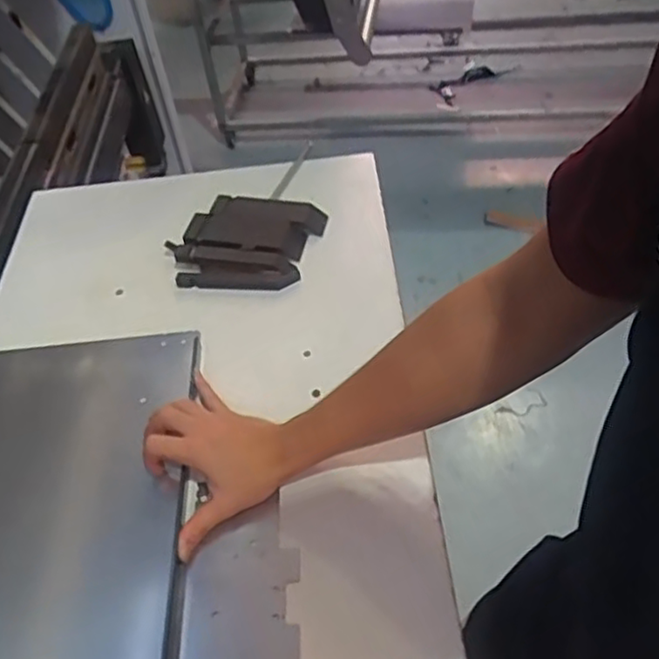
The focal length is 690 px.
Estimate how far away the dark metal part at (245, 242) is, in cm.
87.7
